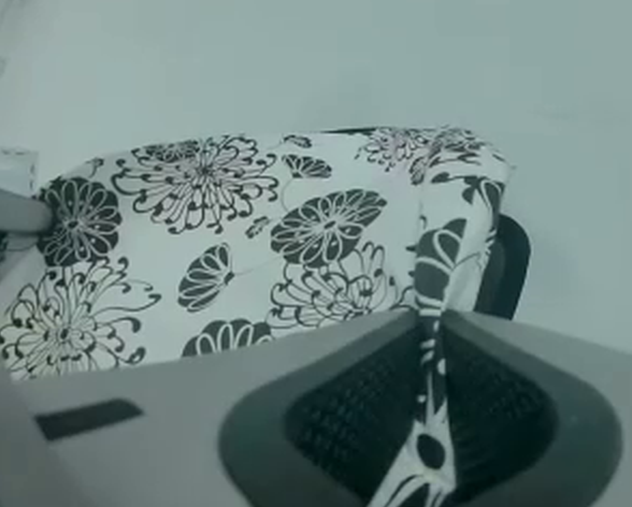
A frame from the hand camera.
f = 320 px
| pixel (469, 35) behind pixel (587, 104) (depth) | 3.1 centimetres. |
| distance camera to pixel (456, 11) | 17.8 centimetres. |
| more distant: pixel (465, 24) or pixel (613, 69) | Pixel (465, 24). |
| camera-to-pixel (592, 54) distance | 13.5 centimetres. |
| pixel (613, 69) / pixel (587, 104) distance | 3.3 centimetres. |
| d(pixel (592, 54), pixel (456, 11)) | 10.7 centimetres. |
